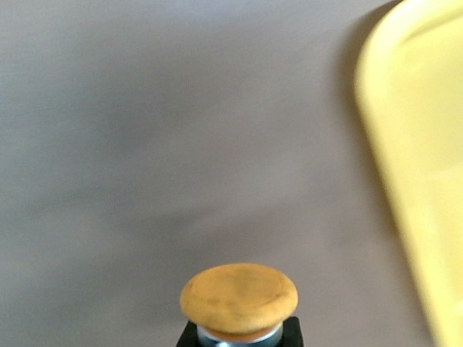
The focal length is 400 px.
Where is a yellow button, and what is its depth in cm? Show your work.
Position in the image: (236, 300)
Edges: (181, 301), (297, 301)
Size in the image = 297 - 181 = 116 px
Real size ≈ 3.8 cm
Depth = focal length · real size / size in the image = 400 · 3.8 / 116 = 13.1 cm
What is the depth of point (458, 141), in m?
0.236
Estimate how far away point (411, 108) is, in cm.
22.5
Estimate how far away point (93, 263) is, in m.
0.255
